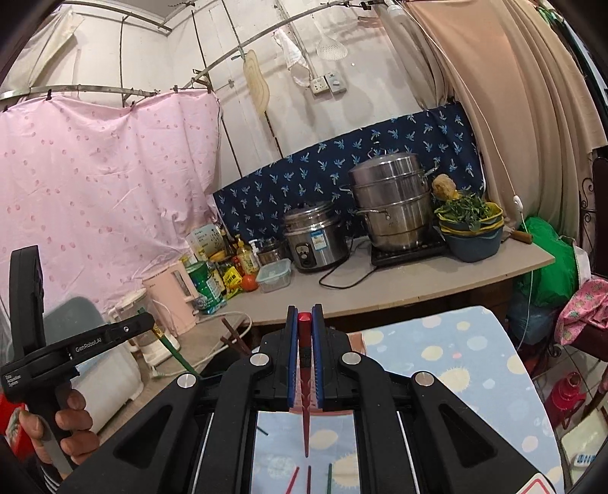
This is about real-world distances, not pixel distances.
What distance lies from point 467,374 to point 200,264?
3.144ft

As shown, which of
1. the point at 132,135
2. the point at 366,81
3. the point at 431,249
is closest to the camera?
the point at 431,249

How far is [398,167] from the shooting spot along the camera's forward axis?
2.196ft

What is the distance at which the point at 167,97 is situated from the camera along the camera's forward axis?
2.949ft

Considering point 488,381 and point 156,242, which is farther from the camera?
point 156,242

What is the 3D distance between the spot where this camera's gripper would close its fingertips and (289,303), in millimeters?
687

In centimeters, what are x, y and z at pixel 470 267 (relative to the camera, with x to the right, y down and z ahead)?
(50.2, 3.7, 58.9)

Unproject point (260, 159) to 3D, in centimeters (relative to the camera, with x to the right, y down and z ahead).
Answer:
(-26.3, -55.1, 126.4)

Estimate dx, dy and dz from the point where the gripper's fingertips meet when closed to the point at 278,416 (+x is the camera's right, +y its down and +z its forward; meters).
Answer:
(-0.057, 0.292, 0.267)

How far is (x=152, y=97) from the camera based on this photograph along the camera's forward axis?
2.745 feet

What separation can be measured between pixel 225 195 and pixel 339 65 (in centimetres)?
99.4

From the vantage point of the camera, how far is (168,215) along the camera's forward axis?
3.323ft

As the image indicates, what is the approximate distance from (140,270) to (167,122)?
778 mm

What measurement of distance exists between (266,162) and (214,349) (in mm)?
1035

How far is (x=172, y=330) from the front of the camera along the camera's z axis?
0.72 metres

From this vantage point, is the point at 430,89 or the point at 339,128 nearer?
the point at 430,89

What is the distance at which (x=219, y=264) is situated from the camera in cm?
112.5

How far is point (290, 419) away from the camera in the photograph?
0.38m

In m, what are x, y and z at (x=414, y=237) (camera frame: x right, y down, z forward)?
(0.372, -0.061, 0.747)

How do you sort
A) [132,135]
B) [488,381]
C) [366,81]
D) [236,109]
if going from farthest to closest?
[236,109] > [366,81] > [132,135] > [488,381]

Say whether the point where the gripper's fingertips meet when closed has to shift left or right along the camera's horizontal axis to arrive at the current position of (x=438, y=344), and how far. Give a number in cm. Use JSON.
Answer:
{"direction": "right", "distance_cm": 28.6}

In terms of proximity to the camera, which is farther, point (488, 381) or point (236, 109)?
point (236, 109)

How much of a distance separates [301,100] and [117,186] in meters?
1.01

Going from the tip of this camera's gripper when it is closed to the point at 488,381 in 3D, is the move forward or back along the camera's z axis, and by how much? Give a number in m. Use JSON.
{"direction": "forward", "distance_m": 0.145}

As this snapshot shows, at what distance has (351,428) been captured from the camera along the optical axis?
320 mm

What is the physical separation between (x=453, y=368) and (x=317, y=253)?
0.67 m

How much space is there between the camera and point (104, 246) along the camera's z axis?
64.0 centimetres
